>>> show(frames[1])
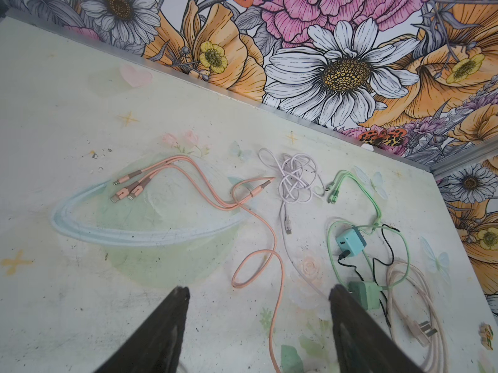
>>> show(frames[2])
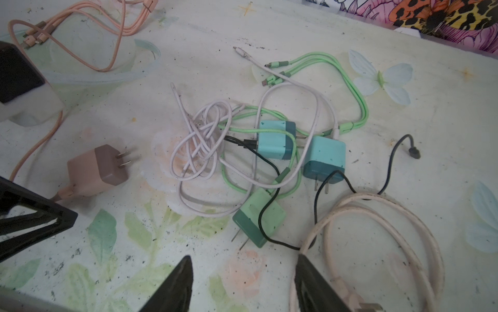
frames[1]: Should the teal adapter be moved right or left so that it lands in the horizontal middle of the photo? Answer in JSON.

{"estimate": "left"}

